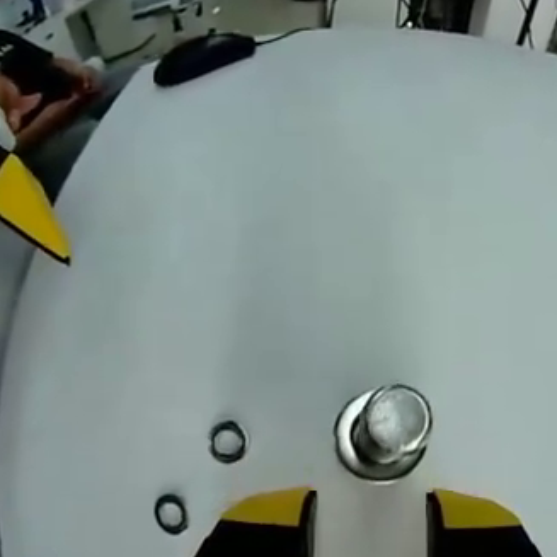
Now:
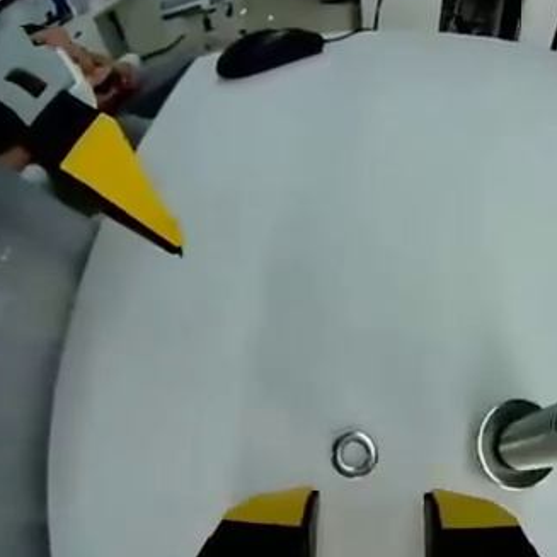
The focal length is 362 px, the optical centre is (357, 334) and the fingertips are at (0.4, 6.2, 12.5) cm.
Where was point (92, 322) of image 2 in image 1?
[36, 324]
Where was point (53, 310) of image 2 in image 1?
[0, 313]
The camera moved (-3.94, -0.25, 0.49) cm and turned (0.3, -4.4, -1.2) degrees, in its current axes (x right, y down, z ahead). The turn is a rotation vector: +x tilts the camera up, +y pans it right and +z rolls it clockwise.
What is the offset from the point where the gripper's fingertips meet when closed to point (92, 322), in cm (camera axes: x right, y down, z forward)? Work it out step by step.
In image 1: (36, 324)
Lens distortion: too large to triangulate
Depth ≈ 17.4 cm
Right of the camera ≈ -15.8 cm
Down from the camera ≈ -0.7 cm
Offset = (right, down, depth) - fingertips = (-15.8, -0.7, 17.4) - (0.4, 6.2, 12.5) = (-16.2, -6.9, 4.9) cm
Between the fingers? no
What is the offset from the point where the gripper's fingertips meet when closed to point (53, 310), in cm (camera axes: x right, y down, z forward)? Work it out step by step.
In image 1: (0, 313)
Lens distortion: too large to triangulate
Depth ≈ 17.7 cm
Right of the camera ≈ -20.2 cm
Down from the camera ≈ -1.6 cm
Offset = (right, down, depth) - fingertips = (-20.2, -1.6, 17.7) - (0.4, 6.2, 12.5) = (-20.6, -7.8, 5.2) cm
Between the fingers? no
